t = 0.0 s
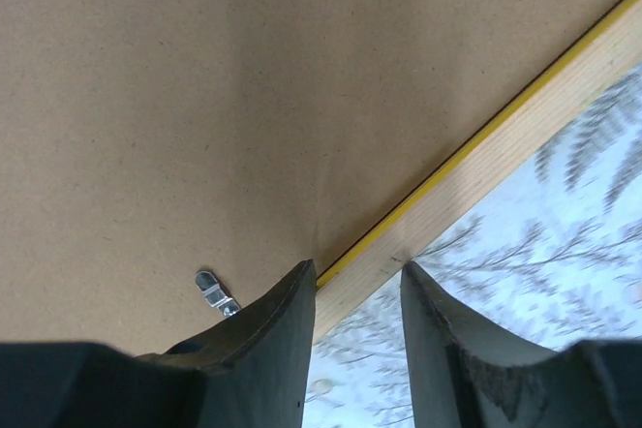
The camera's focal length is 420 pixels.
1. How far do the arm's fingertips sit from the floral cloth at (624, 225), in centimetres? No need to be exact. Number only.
11
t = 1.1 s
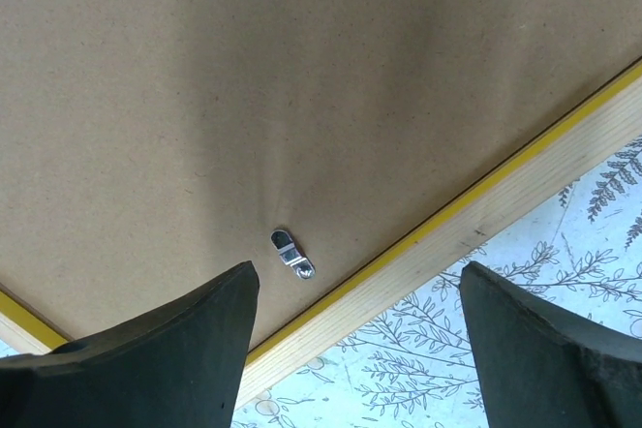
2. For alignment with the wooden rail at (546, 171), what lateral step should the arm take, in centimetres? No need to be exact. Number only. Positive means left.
-6
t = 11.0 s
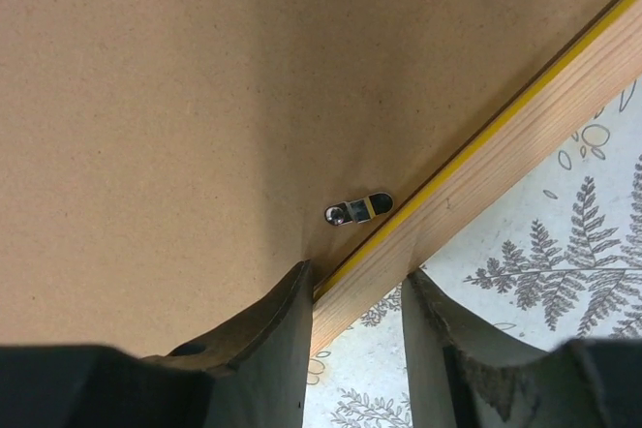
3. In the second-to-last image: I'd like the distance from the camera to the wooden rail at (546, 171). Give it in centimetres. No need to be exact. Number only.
14
